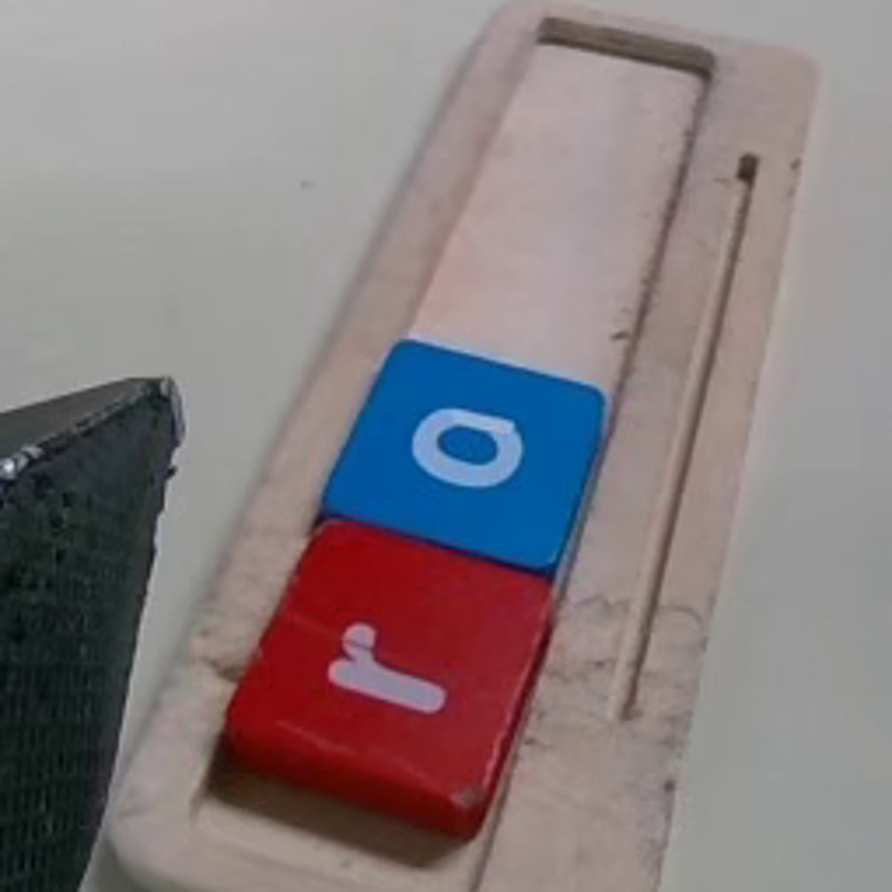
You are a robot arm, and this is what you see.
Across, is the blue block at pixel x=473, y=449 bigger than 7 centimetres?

no

